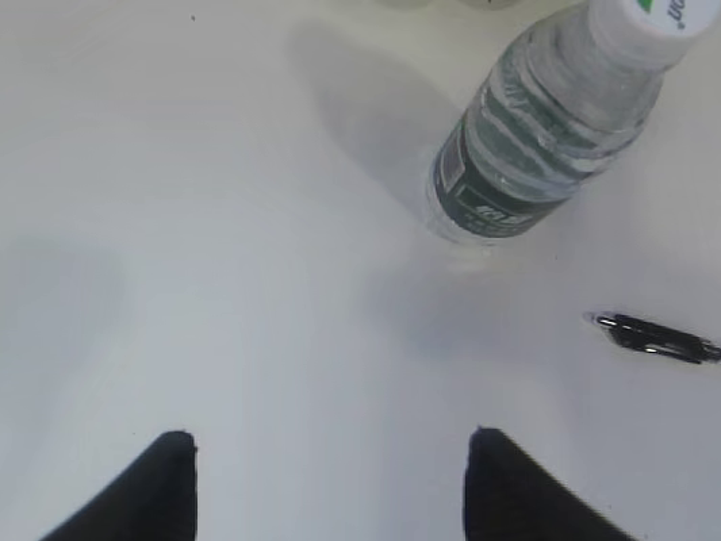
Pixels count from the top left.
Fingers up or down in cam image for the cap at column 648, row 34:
up
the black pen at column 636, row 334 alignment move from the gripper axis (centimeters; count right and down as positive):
(16, 6)
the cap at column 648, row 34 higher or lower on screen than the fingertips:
higher
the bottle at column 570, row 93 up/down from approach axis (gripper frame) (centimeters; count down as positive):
-6
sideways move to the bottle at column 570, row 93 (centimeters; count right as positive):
8
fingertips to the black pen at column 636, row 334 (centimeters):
27
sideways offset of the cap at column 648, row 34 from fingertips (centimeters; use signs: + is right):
9
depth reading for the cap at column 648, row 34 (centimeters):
18
